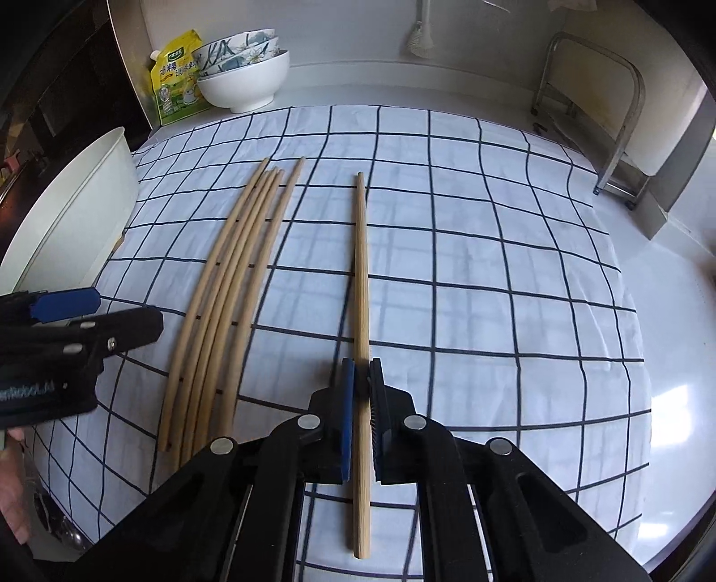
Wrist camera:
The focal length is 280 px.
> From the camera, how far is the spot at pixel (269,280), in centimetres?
Estimated at 15 cm.
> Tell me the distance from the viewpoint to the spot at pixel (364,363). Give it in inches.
5 in, roughly.
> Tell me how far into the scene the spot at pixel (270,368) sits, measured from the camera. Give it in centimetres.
Its depth is about 13 cm.
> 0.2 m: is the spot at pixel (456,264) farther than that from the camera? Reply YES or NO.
NO
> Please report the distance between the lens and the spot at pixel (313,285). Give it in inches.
Looks like 6 in.
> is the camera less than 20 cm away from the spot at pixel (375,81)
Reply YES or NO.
NO
